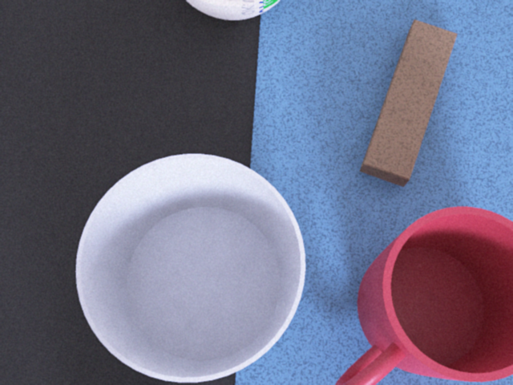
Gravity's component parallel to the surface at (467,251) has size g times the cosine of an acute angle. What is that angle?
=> Approximately 2°
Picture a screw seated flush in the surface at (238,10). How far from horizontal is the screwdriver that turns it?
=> Approximately 7°
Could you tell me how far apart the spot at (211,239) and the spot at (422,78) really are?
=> Approximately 18.5 centimetres
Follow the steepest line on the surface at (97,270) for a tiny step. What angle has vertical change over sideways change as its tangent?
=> Approximately 86°
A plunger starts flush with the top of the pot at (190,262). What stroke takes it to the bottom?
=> Approximately 8.0 centimetres
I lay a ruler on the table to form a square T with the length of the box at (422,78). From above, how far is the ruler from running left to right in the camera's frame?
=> Approximately 21°
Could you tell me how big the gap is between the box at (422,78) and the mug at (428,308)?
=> Approximately 3.9 centimetres
